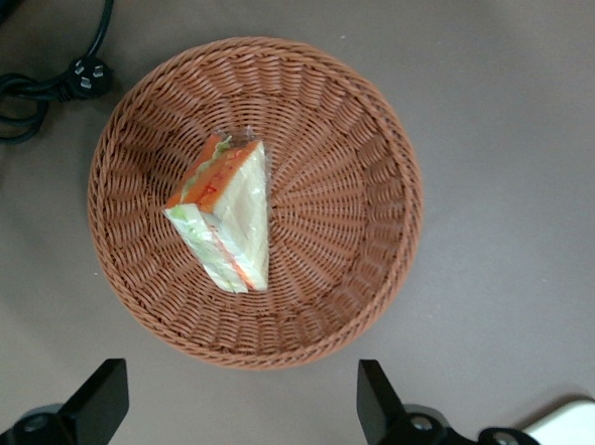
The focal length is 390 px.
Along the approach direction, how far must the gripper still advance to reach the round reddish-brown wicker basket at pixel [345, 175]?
Roughly 220 millimeters ahead of the tips.
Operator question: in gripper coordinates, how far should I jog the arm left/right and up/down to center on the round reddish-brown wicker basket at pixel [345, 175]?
Go 80 millimeters to the right and 78 millimeters up.
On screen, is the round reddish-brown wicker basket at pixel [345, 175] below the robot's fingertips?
No.
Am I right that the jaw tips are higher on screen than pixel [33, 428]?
Yes.
